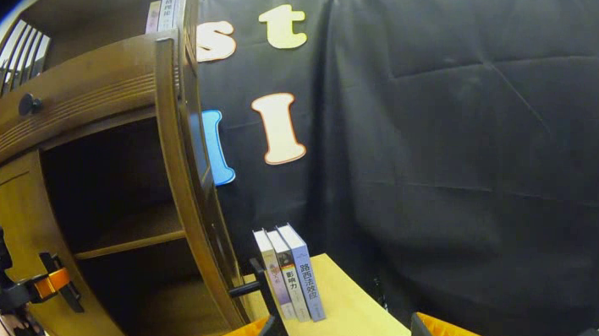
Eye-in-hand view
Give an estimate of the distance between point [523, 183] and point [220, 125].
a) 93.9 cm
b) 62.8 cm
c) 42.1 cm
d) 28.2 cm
a) 93.9 cm
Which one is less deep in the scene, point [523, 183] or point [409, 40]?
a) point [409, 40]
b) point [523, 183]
b) point [523, 183]
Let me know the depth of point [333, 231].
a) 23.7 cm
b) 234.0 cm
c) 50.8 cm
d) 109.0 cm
d) 109.0 cm
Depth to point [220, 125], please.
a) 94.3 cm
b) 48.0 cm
a) 94.3 cm
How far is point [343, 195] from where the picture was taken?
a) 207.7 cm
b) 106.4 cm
b) 106.4 cm
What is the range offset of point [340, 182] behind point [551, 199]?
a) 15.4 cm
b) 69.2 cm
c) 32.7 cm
b) 69.2 cm
